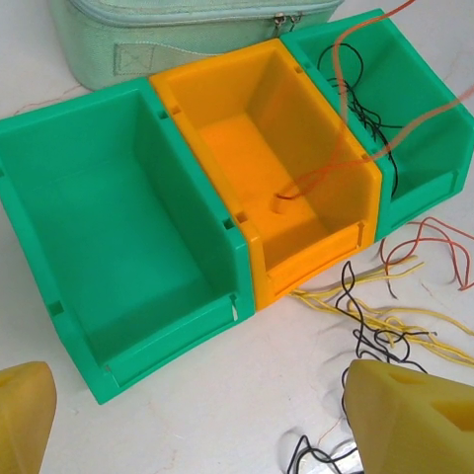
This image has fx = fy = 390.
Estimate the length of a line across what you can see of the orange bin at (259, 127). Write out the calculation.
Actual size: about 18.0 cm
Opposite edges: (230, 52), (330, 265)
Size in the image = sqrt((330 - 230)^2 + (265 - 52)^2) = 235 px
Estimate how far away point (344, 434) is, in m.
0.287
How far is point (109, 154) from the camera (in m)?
0.312
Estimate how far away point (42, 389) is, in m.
0.088
